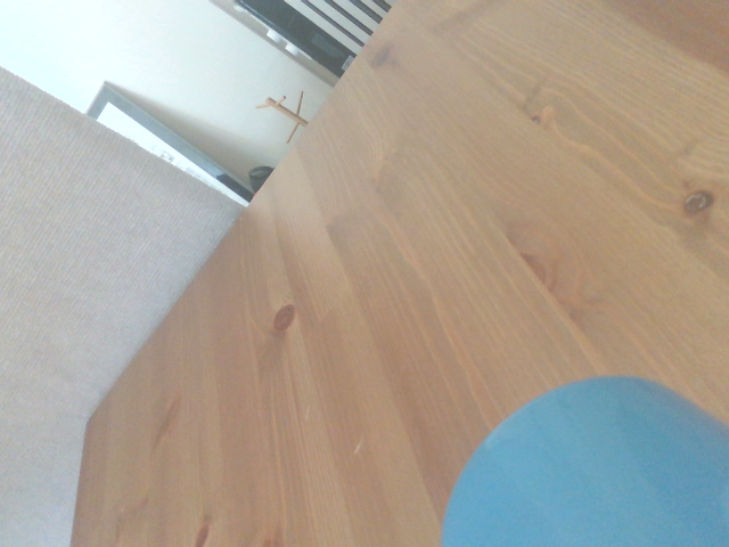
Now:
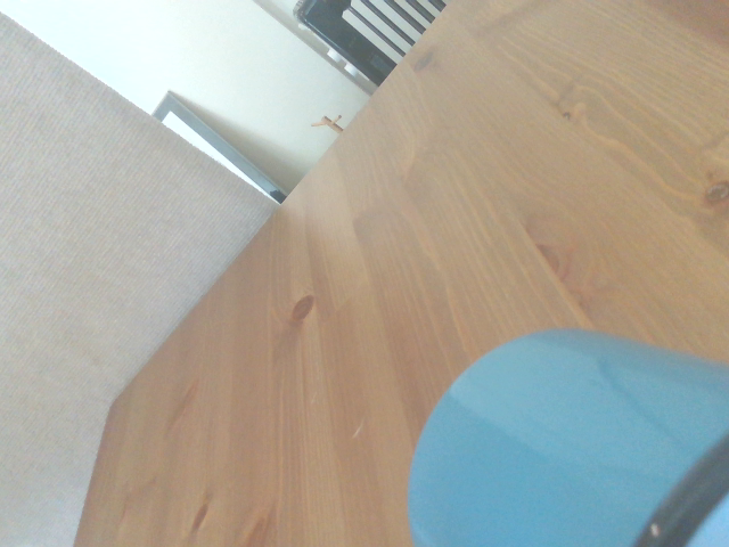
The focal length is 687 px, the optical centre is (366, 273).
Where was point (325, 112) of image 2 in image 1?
[268, 93]
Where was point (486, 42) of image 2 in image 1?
[446, 40]
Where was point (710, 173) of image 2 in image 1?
[685, 182]
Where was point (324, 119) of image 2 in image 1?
[268, 100]
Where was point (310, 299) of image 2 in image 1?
[291, 308]
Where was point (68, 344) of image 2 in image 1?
[38, 364]
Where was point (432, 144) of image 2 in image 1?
[400, 146]
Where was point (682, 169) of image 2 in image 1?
[659, 177]
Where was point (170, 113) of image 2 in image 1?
[108, 104]
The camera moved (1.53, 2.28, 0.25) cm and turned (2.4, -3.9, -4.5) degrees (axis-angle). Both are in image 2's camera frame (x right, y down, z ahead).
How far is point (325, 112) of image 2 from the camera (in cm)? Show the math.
Same point in image 1: (268, 93)
Lens distortion: small
Without the rotation = (268, 93) rotated by (-2.4, 3.9, 4.5) degrees = (329, 119)
Parallax in y = 119 - 112 = 7 px, too small to triangulate
Depth ~ 200.2 cm
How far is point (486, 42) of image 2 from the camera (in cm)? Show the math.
Same point in image 1: (446, 40)
Lens distortion: small
Without the rotation = (446, 40) rotated by (-2.4, 3.9, 4.5) degrees = (509, 78)
Parallax in y = 78 - 42 = 36 px
Pixels from centre = 78 - 273 = -195 px
Depth = (focal length * move down - pixels from centre * move ahead) / parallax = (687 * 2.28 - (-195) * 0.25) / 36 = (1566.36 - (-48.75)) / 36 = 1615.11 / 36 = 44.9 cm
